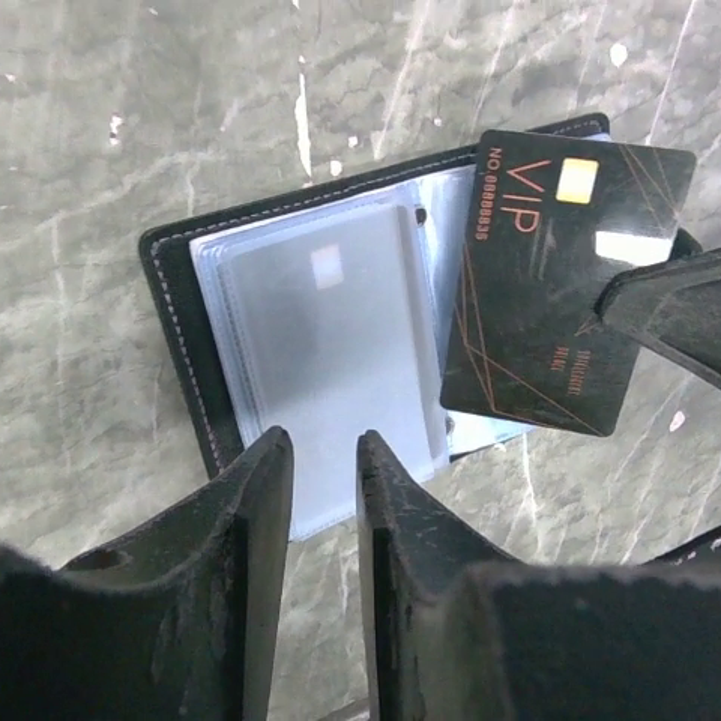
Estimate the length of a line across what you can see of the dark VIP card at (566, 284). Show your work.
True size ~ 8.2 cm
Edges: (545, 423), (589, 140)
Apparent size = sqrt((589 - 545)**2 + (423 - 140)**2) = 286 px
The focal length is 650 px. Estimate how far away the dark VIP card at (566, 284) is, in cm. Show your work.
Distance from the camera = focal length * true size / apparent size = 650 * 8.2 / 286 = 18.6 cm
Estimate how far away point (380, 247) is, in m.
0.185
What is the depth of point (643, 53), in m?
0.222
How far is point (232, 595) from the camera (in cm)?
9.1
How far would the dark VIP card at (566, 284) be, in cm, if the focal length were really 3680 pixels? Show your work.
Distance from the camera = focal length * true size / apparent size = 3680 * 8.2 / 286 = 105.5 cm
